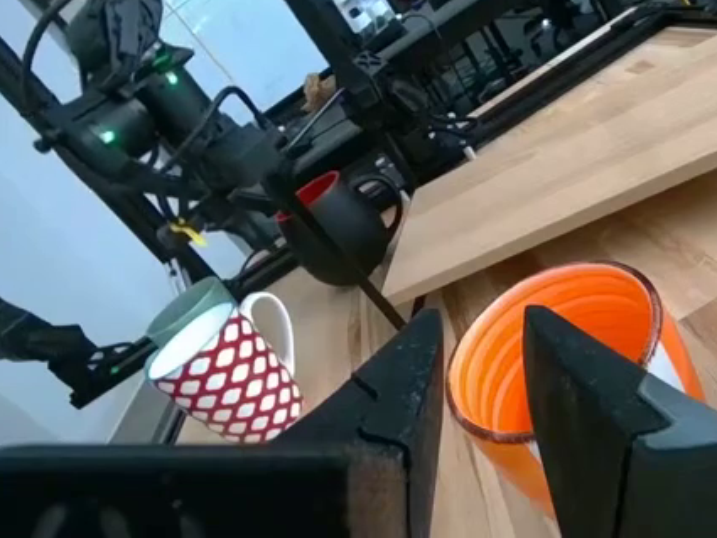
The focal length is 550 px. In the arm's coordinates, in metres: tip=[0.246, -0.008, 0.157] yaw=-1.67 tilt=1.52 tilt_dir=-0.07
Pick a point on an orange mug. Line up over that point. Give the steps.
Orange mug: at (599, 294)
Going straight down, the gripper lands: below the picture
Error right in the picture ≈ 0.022 m
Error up in the picture ≈ 0.107 m
Picture right, in the arm's axes = (cos(yaw), sin(yaw)) = (cos(-1.67), sin(-1.67)) = (-0.099, -0.995)
Picture up, in the arm's axes = (-sin(yaw), cos(yaw)) = (0.995, -0.099)
Move = error right × picture right + error up × picture up = 0.022 × (-0.099, -0.995) + 0.107 × (0.995, -0.099) = (0.104, -0.032) m
Goal = tip + move = (0.246, -0.008) + (0.104, -0.032) = (0.350, -0.040) m
Length of the move = √(0.104² + (-0.032)²) = 0.109 m
Lined up before moving (within 0.02 m)? 0.109 ≥ 0.02, so no
